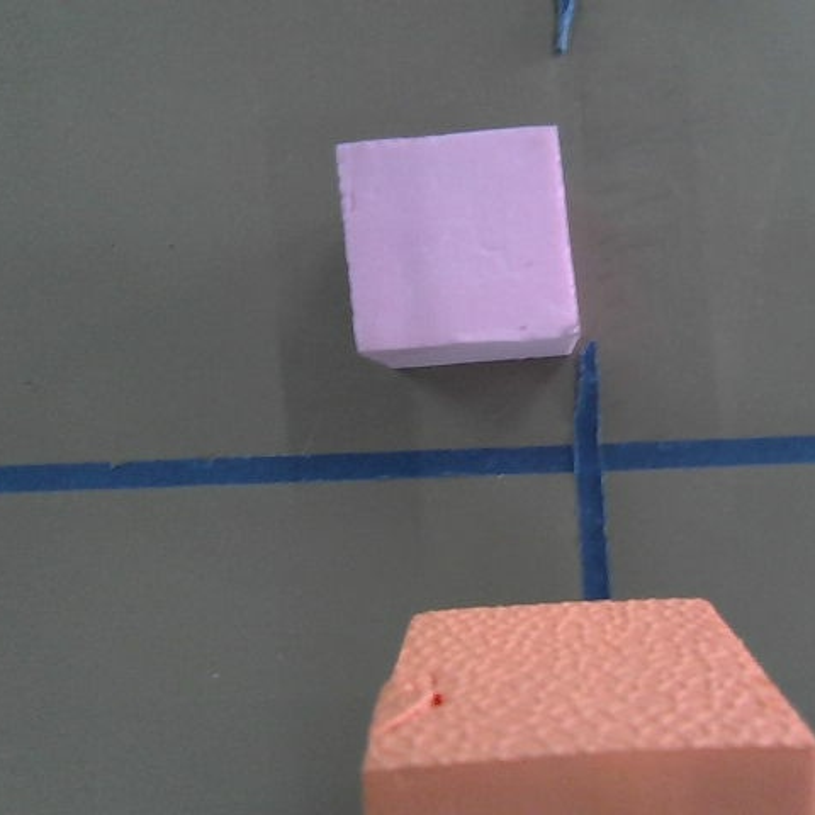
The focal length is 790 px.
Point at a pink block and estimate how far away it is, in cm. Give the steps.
Position in the image: (457, 221)
Edge pixels: (349, 259), (568, 237)
Apparent span = sqrt((568 - 349)^2 + (259 - 237)^2) = 220 px
Real span: about 6.2 cm
Depth = focal length * real span / apparent span = 790 * 6.2 / 220 = 22.3 cm
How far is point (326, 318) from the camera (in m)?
0.279
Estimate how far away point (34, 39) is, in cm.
28.2
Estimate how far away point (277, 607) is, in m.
0.276
